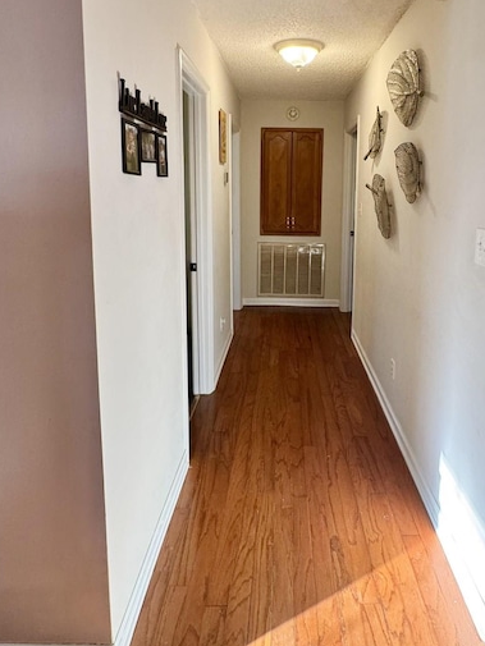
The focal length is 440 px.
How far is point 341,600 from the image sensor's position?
1660mm

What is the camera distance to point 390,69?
2207 mm

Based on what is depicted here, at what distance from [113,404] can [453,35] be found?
5.98 feet

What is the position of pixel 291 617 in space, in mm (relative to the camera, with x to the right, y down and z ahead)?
(174, 934, 1616)

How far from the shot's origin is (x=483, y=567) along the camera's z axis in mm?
1515

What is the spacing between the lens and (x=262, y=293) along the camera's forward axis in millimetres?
5206

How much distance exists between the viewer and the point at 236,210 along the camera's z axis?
4353mm

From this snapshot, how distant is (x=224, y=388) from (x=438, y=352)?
1666 millimetres

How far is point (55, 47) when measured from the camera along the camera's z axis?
3.29 feet

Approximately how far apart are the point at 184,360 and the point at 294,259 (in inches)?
120

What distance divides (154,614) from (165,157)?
1.61m

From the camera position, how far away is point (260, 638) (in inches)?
61.5

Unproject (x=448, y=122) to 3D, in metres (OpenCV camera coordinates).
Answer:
(0.85, -0.83, 1.61)

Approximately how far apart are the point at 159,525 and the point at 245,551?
1.15 ft

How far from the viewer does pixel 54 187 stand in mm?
1102

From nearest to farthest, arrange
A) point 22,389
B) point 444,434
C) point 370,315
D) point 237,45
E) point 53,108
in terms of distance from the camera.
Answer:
point 53,108
point 22,389
point 444,434
point 237,45
point 370,315

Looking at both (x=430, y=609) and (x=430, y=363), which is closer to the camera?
(x=430, y=609)

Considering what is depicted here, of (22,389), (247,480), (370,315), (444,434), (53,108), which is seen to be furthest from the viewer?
(370,315)

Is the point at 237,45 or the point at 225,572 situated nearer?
the point at 225,572

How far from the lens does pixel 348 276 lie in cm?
481

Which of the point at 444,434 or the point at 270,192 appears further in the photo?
the point at 270,192

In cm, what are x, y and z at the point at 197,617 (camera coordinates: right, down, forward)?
(-13, 93, 165)

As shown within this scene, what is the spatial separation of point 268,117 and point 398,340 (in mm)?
3243
